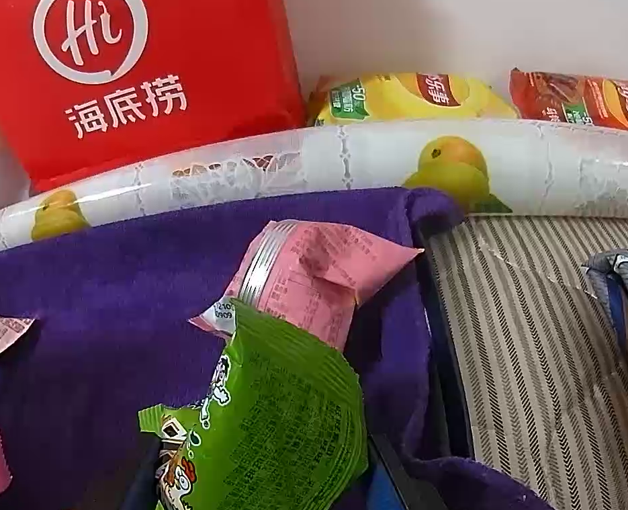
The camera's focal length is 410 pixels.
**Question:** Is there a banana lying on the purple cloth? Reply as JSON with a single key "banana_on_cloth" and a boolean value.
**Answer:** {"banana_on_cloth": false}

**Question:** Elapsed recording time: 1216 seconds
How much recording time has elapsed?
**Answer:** 1216 seconds

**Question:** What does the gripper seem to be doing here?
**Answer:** It seems to be picking up or moving a green snack packet over a purple cloth.

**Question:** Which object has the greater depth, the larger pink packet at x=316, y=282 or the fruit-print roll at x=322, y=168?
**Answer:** fruit-print roll

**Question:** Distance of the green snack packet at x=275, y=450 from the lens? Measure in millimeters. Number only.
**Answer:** 76

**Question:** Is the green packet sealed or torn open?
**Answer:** The green packet looks sealed and puffed up.

